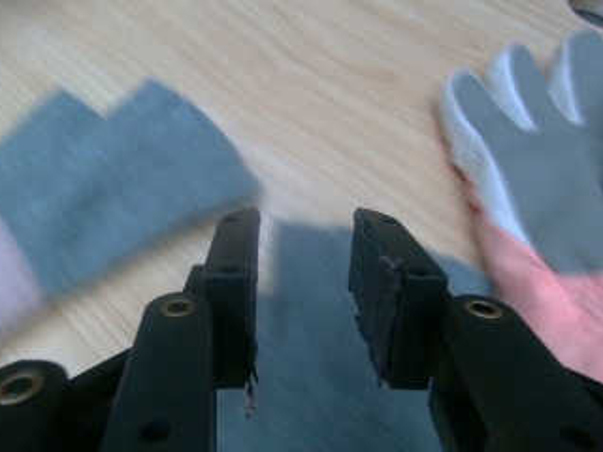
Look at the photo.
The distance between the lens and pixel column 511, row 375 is 5.8 cm.
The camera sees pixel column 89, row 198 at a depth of 17.0 cm.
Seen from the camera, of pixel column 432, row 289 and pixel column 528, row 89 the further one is pixel column 528, row 89.
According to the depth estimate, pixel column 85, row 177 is 17.5 cm from the camera.
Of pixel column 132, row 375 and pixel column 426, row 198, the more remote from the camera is pixel column 426, row 198.
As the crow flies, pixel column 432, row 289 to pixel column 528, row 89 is 18.0 cm.
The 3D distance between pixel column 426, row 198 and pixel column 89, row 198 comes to 15.7 cm.
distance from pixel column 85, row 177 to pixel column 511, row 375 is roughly 17.6 cm
